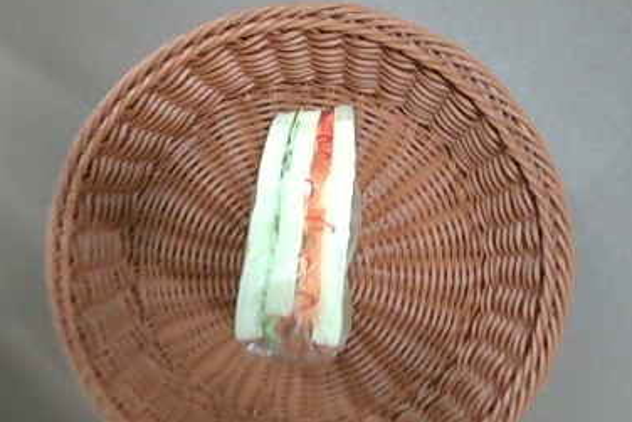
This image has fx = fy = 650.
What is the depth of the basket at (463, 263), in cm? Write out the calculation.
Physical span ≈ 28.8 cm
Edge pixels: (79, 374), (542, 142)
Span in the image = √((542 - 79)² + (374 - 142)²) = 518 px
Depth = focal length · physical span / span in the image = 650 · 28.8 / 518 = 36.1 cm
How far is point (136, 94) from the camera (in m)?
0.350
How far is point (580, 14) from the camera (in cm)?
37.4
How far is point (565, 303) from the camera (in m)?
0.349
